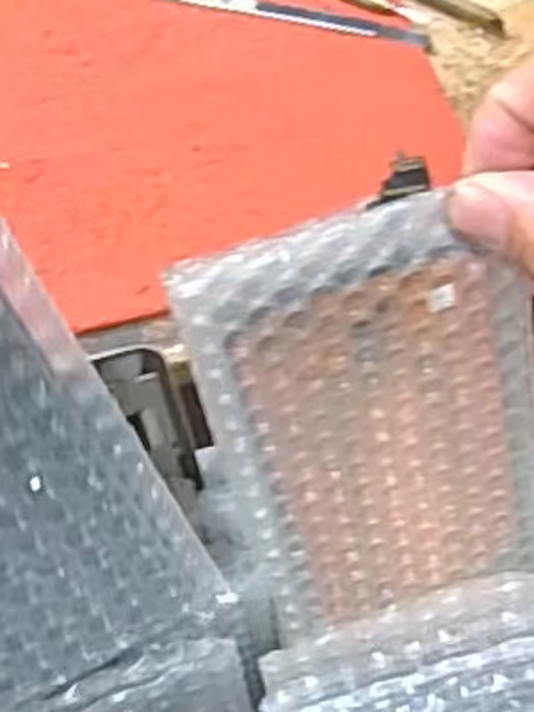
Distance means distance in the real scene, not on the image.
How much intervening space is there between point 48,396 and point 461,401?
117 millimetres

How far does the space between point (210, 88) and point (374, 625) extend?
270mm

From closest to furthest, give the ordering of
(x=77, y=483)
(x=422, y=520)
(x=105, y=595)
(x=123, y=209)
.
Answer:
(x=77, y=483) < (x=105, y=595) < (x=422, y=520) < (x=123, y=209)

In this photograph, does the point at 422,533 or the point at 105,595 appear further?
the point at 422,533

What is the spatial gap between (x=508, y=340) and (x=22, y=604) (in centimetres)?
14.6

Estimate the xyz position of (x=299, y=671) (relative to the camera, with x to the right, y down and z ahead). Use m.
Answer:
(0.010, 0.091, 0.317)

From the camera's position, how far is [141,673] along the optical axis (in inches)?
12.55

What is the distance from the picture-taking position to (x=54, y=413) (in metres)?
0.254

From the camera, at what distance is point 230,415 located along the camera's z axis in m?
0.292

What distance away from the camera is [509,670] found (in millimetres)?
322

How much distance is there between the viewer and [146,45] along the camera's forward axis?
50.6 centimetres

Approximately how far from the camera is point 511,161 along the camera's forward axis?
10.37 inches

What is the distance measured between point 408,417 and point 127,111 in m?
0.241

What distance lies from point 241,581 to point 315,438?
58 mm

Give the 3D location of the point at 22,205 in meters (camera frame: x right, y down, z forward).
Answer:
(-0.100, -0.061, 0.462)

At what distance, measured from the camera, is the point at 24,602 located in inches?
11.39

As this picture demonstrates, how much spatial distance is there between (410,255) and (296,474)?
0.072 m

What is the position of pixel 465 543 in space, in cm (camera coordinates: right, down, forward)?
(6.2, 5.9, 34.2)

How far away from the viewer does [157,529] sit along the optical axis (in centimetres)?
29.5

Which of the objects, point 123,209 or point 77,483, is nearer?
point 77,483

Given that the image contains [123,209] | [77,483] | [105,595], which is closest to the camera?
[77,483]

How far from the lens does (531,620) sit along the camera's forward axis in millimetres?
322
